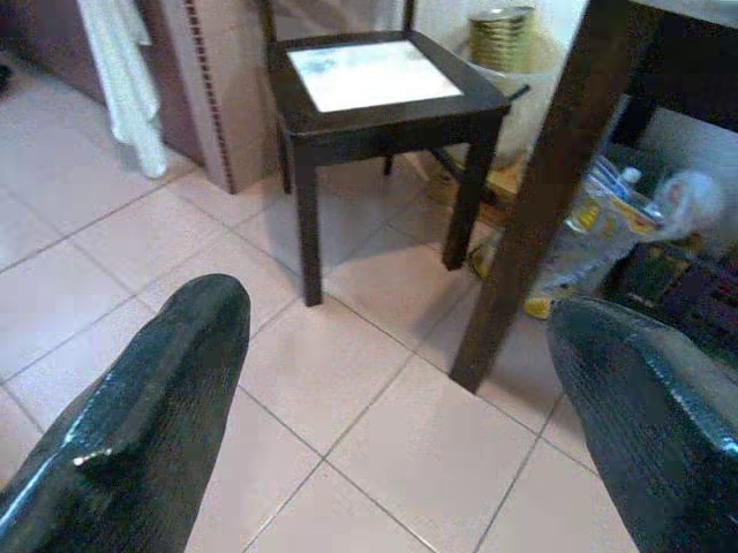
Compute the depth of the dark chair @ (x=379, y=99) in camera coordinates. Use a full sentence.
The range from the camera to the dark chair @ (x=379, y=99) is 78.9 centimeters.
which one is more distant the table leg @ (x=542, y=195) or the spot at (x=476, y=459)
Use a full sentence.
From the camera's viewpoint, the farther of the table leg @ (x=542, y=195) and the spot at (x=476, y=459) is the spot at (x=476, y=459).
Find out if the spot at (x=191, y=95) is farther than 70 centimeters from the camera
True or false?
true
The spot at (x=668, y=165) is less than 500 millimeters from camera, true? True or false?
false
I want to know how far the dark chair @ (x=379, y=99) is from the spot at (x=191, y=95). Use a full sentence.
The actual distance between the dark chair @ (x=379, y=99) and the spot at (x=191, y=95) is close to 50.5 centimeters.
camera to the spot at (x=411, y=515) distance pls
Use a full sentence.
The range from the camera to the spot at (x=411, y=515) is 74.6 centimeters.
